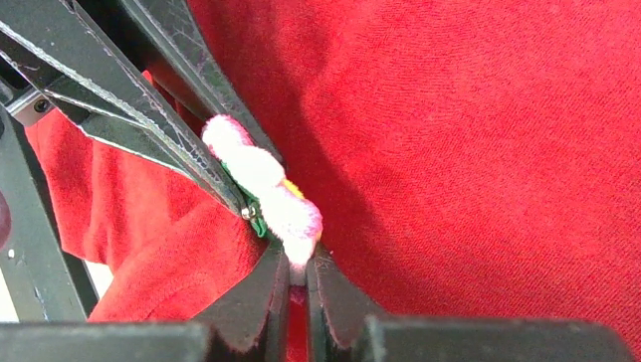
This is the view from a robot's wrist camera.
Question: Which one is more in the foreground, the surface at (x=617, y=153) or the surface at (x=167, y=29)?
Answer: the surface at (x=617, y=153)

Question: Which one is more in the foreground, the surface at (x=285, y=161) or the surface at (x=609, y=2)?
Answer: the surface at (x=609, y=2)

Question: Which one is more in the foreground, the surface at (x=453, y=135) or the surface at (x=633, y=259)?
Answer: the surface at (x=633, y=259)

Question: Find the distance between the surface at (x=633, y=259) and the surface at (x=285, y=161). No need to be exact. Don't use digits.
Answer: eleven centimetres

